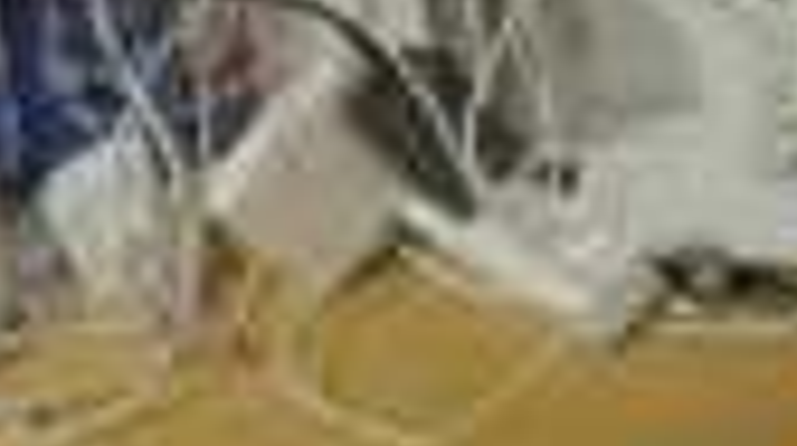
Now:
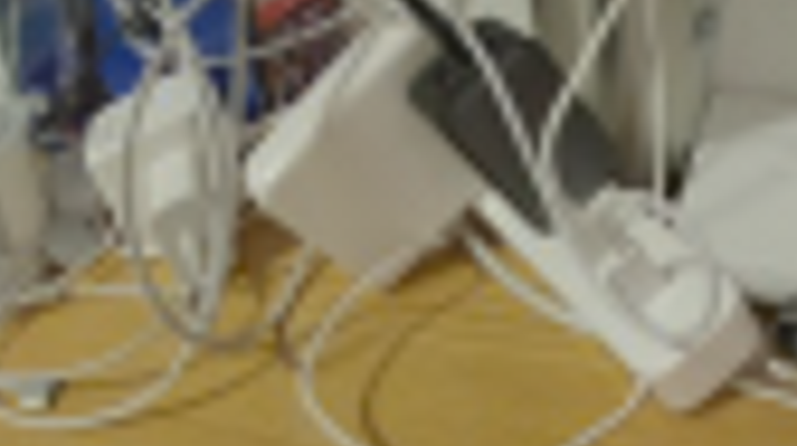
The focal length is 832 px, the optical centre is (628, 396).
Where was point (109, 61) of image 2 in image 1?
[51, 134]
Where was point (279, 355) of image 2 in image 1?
[243, 358]
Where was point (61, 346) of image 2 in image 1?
[38, 378]
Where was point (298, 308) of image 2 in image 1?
[254, 321]
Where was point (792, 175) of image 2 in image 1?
[666, 161]
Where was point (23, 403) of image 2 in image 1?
[8, 429]
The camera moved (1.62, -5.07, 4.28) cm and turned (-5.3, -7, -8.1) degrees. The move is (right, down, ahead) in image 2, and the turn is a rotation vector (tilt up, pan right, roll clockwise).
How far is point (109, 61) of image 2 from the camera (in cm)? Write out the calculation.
In image 1: (51, 134)
Lens distortion: too large to triangulate
Depth ≈ 34.0 cm
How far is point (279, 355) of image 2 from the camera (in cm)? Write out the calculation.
In image 1: (243, 358)
Lens distortion: too large to triangulate
Depth ≈ 29.2 cm
